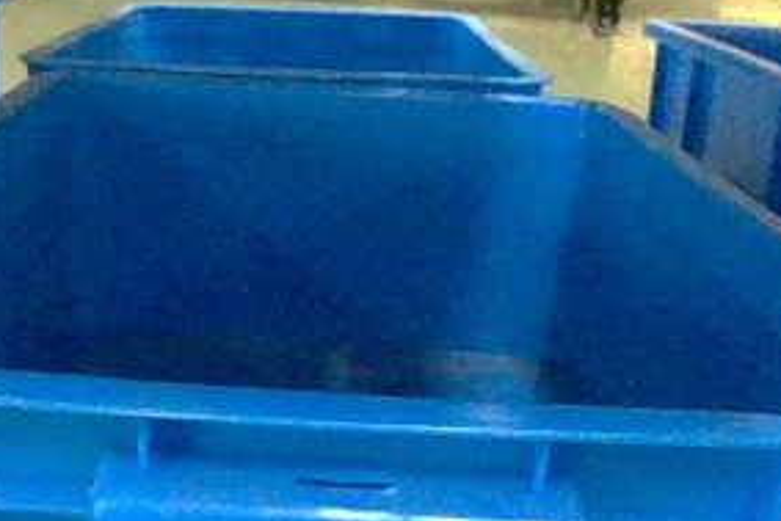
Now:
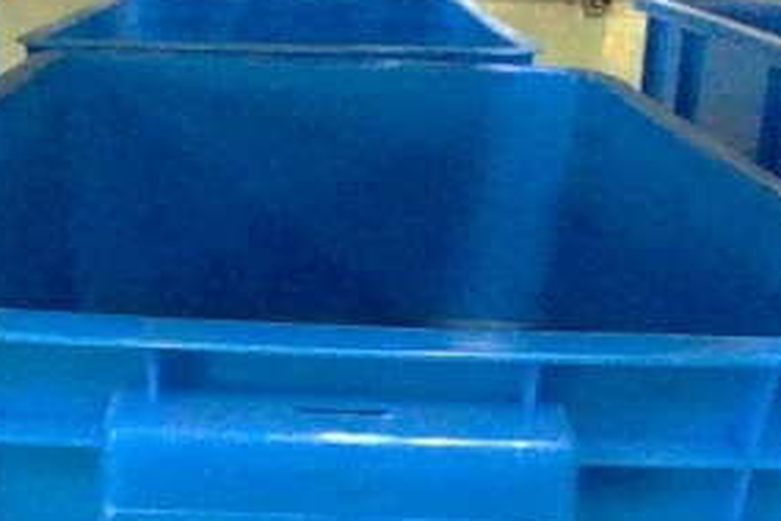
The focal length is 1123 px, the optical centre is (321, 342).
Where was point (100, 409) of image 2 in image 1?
[88, 476]
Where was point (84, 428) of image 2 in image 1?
[69, 495]
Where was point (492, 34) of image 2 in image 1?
[501, 61]
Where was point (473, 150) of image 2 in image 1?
[479, 181]
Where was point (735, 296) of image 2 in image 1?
[748, 348]
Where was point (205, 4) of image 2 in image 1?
[211, 20]
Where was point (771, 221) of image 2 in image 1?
out of view
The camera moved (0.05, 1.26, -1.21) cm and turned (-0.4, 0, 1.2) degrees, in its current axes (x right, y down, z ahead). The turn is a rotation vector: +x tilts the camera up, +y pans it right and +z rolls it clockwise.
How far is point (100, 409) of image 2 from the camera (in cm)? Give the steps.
In image 1: (88, 476)
Lens distortion: small
With the camera's turn undone = (88, 476) rotated by (0.4, 0, -1.2) degrees = (91, 473)
Disparity in y = 473 - 409 = 64 px
Pixels from centre = 473 - 342 = 131 px
Depth = (focal length · move down - pixels from centre · move ahead) / disparity = (1123 · 1.26 - 131 · (-1.21)) / 64 = (1414.98 - (-158.51)) / 64 = 1573.49 / 64 = 24.6 cm
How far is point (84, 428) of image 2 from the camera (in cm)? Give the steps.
In image 1: (69, 495)
Lens distortion: small
With the camera's turn undone = (69, 495) rotated by (0.4, 0, -1.2) degrees = (72, 492)
Disparity in y = 492 - 428 = 64 px
Pixels from centre = 492 - 342 = 150 px
Depth = (focal length · move down - pixels from centre · move ahead) / disparity = (1123 · 1.26 - 150 · (-1.21)) / 64 = (1414.98 - (-181.5)) / 64 = 1596.48 / 64 = 24.9 cm
